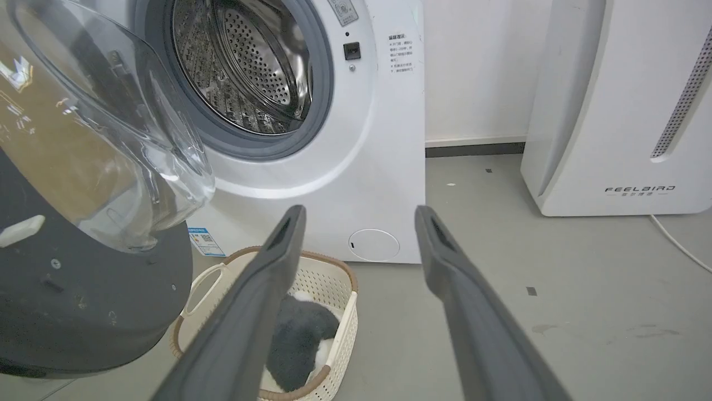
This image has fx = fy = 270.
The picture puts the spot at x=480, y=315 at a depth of 67 mm.
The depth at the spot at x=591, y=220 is 666 mm.
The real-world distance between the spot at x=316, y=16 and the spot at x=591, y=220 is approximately 773 mm.
